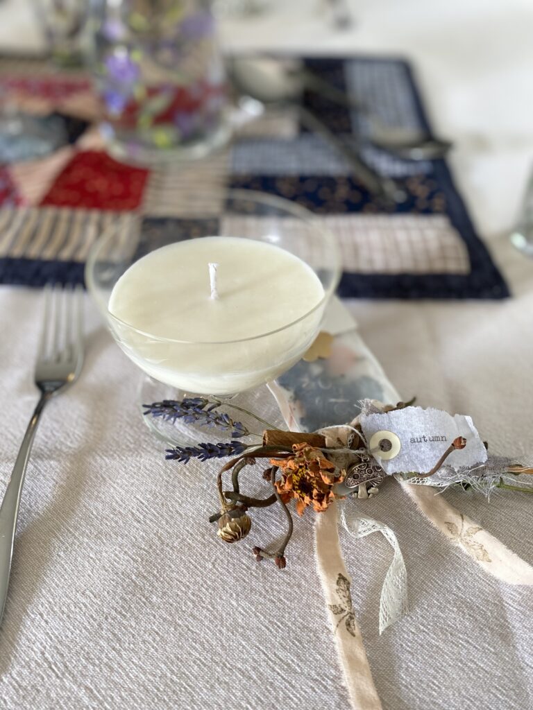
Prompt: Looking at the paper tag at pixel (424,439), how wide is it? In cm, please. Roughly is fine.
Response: 2 cm

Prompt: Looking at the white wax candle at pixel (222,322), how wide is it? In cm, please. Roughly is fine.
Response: 8 cm

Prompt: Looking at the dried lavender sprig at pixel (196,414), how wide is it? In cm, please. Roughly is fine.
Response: 1 cm

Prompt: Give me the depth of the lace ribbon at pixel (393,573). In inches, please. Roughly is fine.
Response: 13 in

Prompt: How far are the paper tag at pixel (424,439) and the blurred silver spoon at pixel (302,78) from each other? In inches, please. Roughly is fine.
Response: 15 in

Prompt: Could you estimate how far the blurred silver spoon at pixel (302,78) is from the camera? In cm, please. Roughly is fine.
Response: 66 cm

